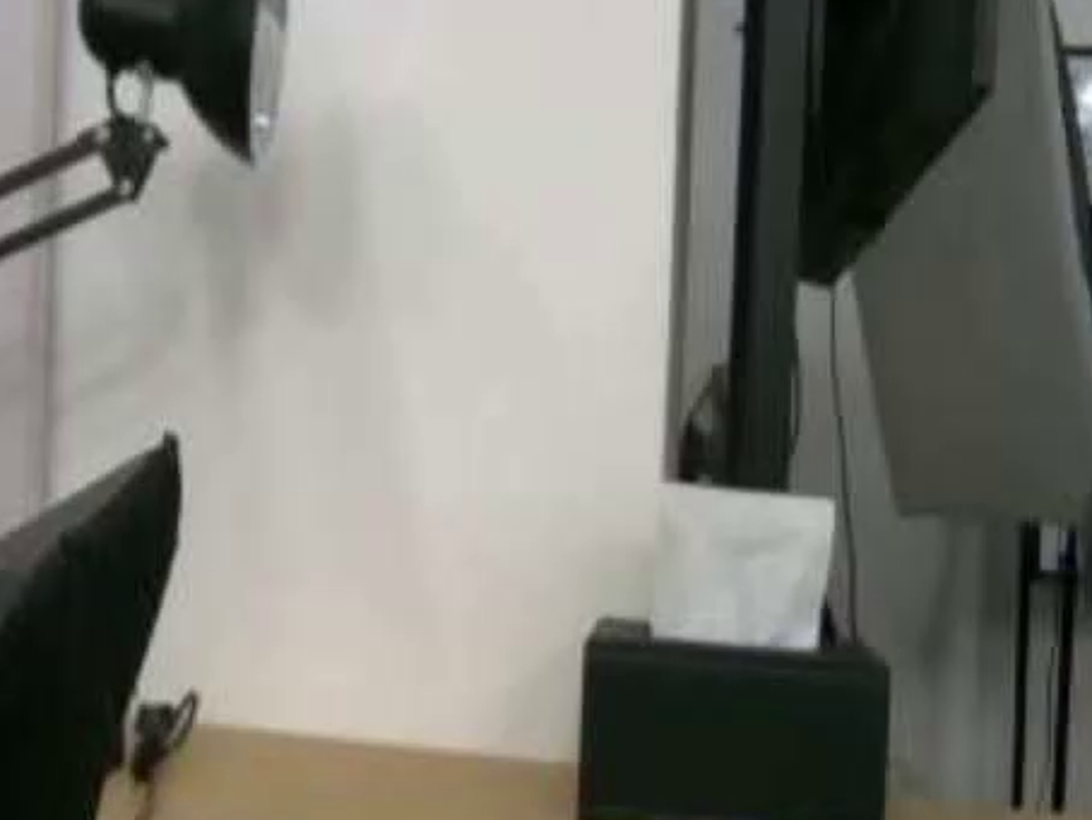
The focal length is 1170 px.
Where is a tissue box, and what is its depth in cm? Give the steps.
Location: (734, 744)
Opposite edges: (583, 721), (887, 752)
Size in the image = sqrt((887 - 583)^2 + (752 - 721)^2) = 306 px
Actual size: about 19.7 cm
Depth = focal length * actual size / size in the image = 1170 * 19.7 / 306 = 75.3 cm
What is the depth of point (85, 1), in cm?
82.3
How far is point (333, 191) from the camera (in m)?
0.981
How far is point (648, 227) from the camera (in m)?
0.940
